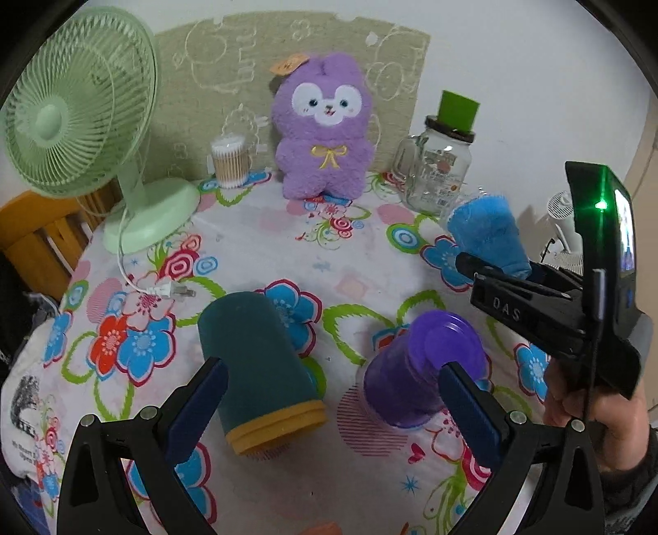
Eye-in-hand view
1. Compared with pixel (343,92), is pixel (487,143) closer to the camera?
no
2. Any cotton swab jar in view?
yes
3. Hey, which is nearer the camera, pixel (227,356) or the green cap at pixel (458,112)? Don't guess: give "none" if it isn't shown.
pixel (227,356)
4. The purple plush rabbit at pixel (324,127) and pixel (521,342): distance? Answer in m. Don't guess: give "none" if it isn't shown.
around 0.348 m
5. Can the camera see the purple cup right now?
yes
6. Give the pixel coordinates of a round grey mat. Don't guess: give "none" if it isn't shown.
none
